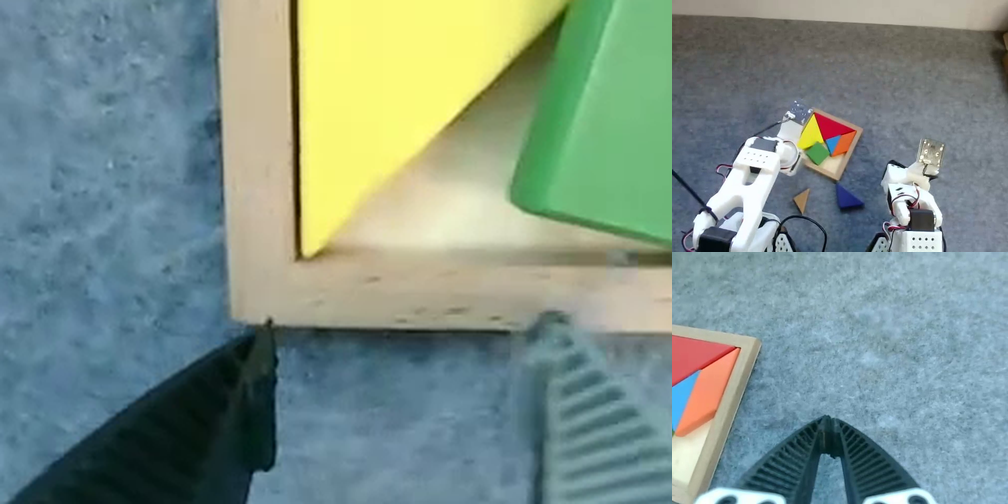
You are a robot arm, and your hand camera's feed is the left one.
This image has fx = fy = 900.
What's farther from the viewpoint: the spot at pixel (232, 2) or the spot at pixel (430, 457)?
spot at pixel (430, 457)

Determine whether the spot at pixel (396, 402) is located at a distance greater than 60 mm from the camera.
yes

Of the spot at pixel (226, 463) and the spot at pixel (90, 241), which has the smaller depth?
spot at pixel (226, 463)

Tell me how far it is between the spot at pixel (430, 457) and the spot at pixel (226, 463). In mm, please. Roughly is fine. Digits only.
42

More than 70 mm between the camera and the tray at pixel (439, 292)?
yes

Find the distance between the spot at pixel (396, 402) and the tray at pixel (439, 292). In mm, please. Roughly is fine. Digits only.
23

